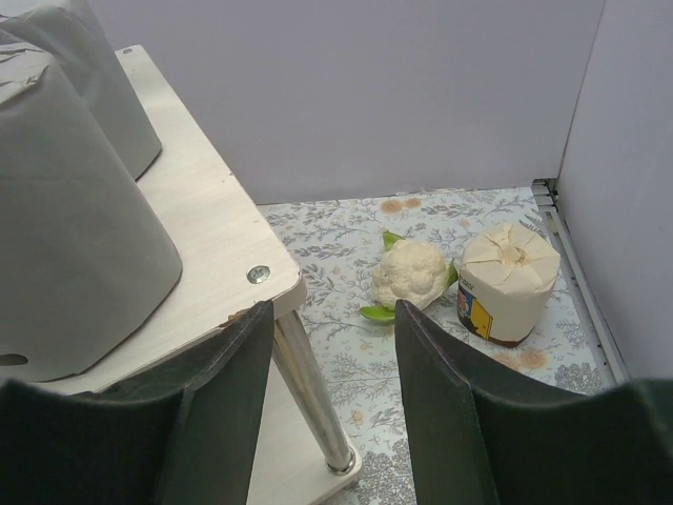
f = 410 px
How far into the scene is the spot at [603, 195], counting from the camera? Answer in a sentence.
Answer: The distance between the camera and the spot at [603, 195] comes out to 57.6 cm.
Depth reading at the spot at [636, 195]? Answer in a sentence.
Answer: In this image, the depth of the spot at [636, 195] is roughly 49.4 cm.
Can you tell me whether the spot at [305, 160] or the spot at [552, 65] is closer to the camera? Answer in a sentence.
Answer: Looking at the spot at [305, 160] and the spot at [552, 65], the camera sits closer to the spot at [552, 65].
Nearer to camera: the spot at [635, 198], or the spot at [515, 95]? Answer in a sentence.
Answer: Measured from the camera, the closer of the spot at [635, 198] and the spot at [515, 95] is the spot at [635, 198].
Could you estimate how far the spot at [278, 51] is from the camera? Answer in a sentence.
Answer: The spot at [278, 51] lies at roughly 62.8 cm from the camera.
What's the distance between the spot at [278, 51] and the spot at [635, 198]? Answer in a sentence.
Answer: The spot at [278, 51] and the spot at [635, 198] are 53.1 cm apart.
